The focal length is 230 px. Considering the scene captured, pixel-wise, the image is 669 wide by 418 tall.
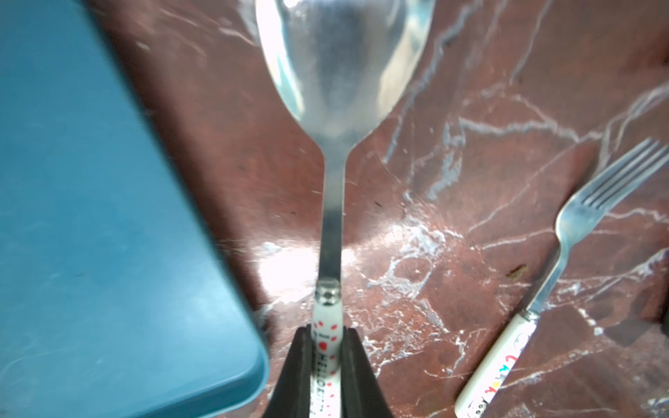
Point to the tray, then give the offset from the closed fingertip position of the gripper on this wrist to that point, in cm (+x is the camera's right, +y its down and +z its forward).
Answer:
[91, 217], offset (-11.8, -4.5, 2.0)

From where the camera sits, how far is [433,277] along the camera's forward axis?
0.452ft

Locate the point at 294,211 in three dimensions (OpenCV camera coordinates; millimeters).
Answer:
(-18, 2, 124)

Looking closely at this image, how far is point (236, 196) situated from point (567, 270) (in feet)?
0.64

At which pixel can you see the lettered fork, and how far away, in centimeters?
(564,260), 13.2 centimeters

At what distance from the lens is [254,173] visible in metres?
0.12

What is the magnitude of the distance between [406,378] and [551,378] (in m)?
0.10

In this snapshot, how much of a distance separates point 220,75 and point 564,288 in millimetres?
221

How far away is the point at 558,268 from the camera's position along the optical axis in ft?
0.43

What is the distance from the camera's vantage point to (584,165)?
121mm

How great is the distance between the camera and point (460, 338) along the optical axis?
0.15 meters

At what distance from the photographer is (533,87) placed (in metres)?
0.11

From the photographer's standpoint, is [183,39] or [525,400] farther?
[525,400]

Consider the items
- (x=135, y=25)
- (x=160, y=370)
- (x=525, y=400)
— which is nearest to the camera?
(x=135, y=25)

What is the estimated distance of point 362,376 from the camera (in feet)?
0.22

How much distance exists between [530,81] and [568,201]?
6.4 cm

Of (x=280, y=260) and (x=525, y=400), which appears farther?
(x=525, y=400)

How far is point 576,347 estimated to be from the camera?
6.16 inches

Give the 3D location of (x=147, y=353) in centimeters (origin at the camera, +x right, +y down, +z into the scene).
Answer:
(-10.9, 8.2, 14.0)

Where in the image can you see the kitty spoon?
[334, 181]
